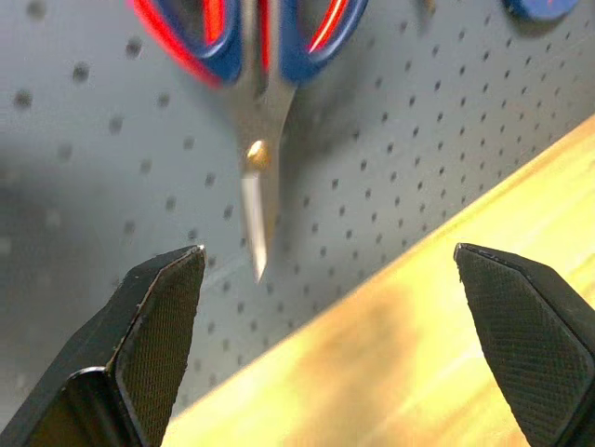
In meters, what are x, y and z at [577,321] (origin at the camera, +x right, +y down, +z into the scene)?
(0.049, 0.017, 0.062)

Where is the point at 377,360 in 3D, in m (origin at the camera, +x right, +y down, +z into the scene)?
(0.057, 0.095, 0.255)

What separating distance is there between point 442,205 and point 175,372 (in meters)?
0.29

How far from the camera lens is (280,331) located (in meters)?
0.29

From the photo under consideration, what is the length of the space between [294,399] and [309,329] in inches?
2.11

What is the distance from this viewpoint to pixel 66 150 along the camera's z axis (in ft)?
0.54

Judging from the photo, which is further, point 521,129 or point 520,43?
point 521,129

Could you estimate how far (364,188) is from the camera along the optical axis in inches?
10.41

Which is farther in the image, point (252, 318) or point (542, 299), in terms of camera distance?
point (252, 318)

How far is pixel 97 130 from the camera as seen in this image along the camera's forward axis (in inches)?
6.49

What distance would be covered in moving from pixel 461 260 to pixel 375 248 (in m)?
0.20

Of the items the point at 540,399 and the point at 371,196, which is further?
the point at 371,196

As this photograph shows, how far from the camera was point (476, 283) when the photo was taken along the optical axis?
3.72 inches

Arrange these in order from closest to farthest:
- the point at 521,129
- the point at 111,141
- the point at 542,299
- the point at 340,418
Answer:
the point at 542,299
the point at 111,141
the point at 340,418
the point at 521,129

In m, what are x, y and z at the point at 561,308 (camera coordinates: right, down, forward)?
(0.048, 0.015, 0.065)

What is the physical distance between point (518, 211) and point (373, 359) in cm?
17.9

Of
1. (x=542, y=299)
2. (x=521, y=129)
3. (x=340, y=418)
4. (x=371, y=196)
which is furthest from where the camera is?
(x=521, y=129)

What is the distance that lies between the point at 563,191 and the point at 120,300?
356 millimetres

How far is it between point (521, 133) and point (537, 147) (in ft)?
0.12

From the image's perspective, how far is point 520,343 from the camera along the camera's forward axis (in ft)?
0.25

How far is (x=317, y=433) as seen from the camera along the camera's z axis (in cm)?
23.4

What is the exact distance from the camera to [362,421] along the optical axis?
23.1 cm

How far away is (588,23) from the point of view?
31.3 cm
